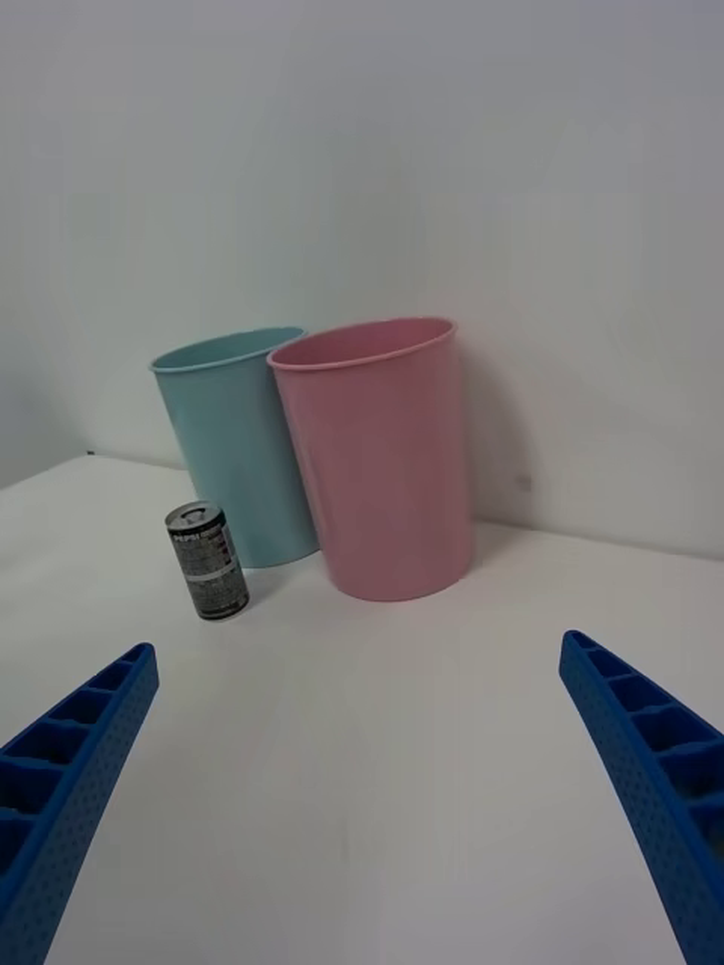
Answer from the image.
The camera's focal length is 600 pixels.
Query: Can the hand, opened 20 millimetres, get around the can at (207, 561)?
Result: No
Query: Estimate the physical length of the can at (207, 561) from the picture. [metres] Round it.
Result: 0.11 metres
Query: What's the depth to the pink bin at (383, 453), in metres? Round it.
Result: 0.47 metres
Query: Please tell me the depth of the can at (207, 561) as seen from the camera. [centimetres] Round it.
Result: 53 centimetres
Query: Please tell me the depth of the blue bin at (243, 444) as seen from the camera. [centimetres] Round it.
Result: 57 centimetres
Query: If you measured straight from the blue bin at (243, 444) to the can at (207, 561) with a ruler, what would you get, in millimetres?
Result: 118 millimetres
